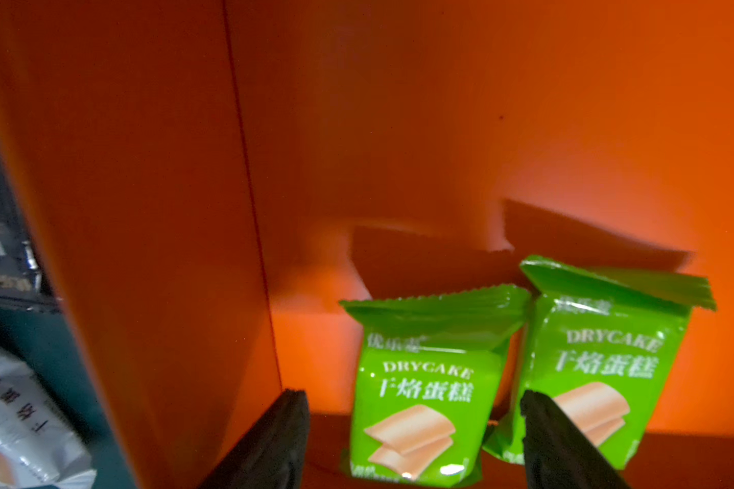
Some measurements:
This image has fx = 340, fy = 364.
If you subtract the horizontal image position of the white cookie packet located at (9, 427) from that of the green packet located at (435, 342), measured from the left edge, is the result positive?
yes

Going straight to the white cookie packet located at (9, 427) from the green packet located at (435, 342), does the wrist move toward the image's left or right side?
left

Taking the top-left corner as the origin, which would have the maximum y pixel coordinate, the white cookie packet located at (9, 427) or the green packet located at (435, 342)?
the white cookie packet

